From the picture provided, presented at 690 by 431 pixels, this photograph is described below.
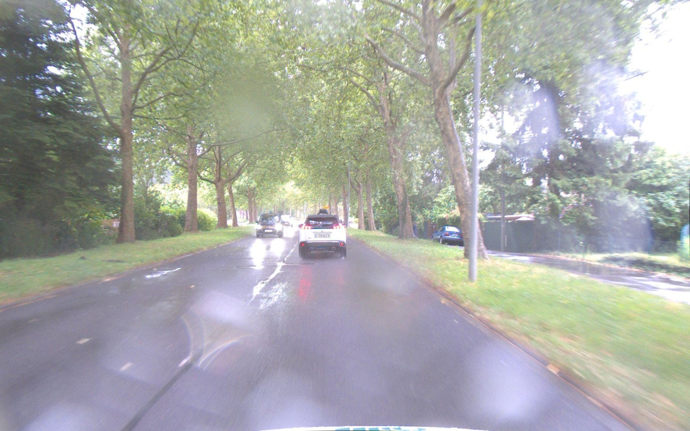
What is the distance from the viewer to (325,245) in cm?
2048

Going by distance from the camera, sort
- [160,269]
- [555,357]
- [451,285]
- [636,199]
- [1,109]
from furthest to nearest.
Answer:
[636,199], [1,109], [160,269], [451,285], [555,357]

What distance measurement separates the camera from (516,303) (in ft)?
30.1

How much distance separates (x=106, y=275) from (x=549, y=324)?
34.7 ft

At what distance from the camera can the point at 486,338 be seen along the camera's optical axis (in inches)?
288

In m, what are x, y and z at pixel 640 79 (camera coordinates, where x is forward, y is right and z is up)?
(30.35, 15.18, 6.62)

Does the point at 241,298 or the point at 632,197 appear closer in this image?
the point at 241,298

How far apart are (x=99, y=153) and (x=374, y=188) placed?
3636 cm

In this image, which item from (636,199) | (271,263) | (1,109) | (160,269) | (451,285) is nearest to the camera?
(451,285)

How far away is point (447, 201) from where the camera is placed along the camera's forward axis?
6080cm

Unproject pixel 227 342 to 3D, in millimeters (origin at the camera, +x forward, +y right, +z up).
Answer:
(7021, -1488, -1502)

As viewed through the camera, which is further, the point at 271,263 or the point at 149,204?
the point at 149,204

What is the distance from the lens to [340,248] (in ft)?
67.7

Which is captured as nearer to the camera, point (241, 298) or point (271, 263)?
point (241, 298)

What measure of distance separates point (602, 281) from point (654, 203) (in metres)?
17.9

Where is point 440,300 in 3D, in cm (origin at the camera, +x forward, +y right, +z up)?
(1064, 164, -154)

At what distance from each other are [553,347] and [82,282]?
32.8 feet

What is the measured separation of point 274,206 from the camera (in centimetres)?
2063

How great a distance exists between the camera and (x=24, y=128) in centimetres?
2435

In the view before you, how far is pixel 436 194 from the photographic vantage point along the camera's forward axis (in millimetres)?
63013

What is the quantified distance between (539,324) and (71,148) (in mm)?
22765

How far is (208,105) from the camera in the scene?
97.3 feet

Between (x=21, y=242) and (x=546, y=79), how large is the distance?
24.1m
